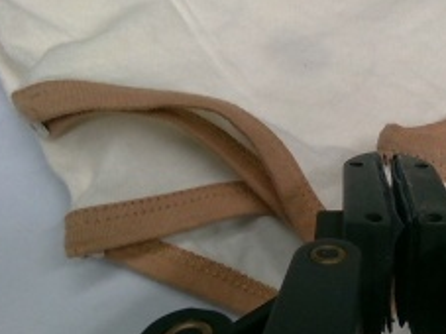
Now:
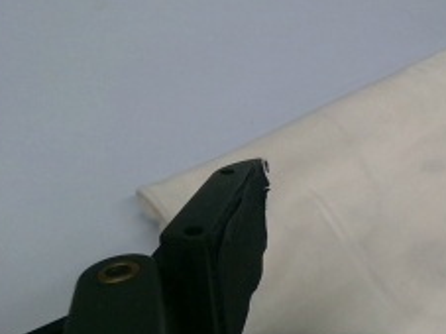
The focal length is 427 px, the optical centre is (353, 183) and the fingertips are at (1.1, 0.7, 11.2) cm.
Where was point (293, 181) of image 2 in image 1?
out of view
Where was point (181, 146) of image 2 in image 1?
out of view
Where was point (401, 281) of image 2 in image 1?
[256, 67]
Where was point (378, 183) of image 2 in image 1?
out of view
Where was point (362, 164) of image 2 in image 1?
out of view
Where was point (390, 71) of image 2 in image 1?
out of view
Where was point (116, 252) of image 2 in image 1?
out of view
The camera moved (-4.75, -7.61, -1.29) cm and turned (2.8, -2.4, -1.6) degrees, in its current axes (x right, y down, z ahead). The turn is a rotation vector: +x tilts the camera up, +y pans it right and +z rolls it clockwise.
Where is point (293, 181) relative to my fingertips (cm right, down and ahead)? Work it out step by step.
Same point in image 1: out of view, so can't triangulate
Depth ≈ 18.2 cm
Right of the camera = (x − centre x) × depth / focal length = (293 − 353) × 18.2 / 427 = -2.6 cm
Down from the camera = (y − centre y) × depth / focal length = (181 − 183) × 18.2 / 427 = -0.1 cm
Offset = (right, down, depth) − fingertips = (-2.6, -0.1, 18.2) − (1.1, 0.7, 11.2) = (-3.7, -0.8, 7.0) cm
Is that point where the fingertips would close? no
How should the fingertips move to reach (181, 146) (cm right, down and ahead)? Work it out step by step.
Same point in image 1: out of view, so can't triangulate
Depth ≈ 17.6 cm
Right of the camera = (x − centre x) × depth / focal length = (181 − 353) × 17.6 / 427 = -7.1 cm
Down from the camera = (y − centre y) × depth / focal length = (146 − 183) × 17.6 / 427 = -1.5 cm
Offset = (right, down, depth) − fingertips = (-7.1, -1.5, 17.6) − (1.1, 0.7, 11.2) = (-8.2, -2.2, 6.4) cm
Is that point where the fingertips would close? no
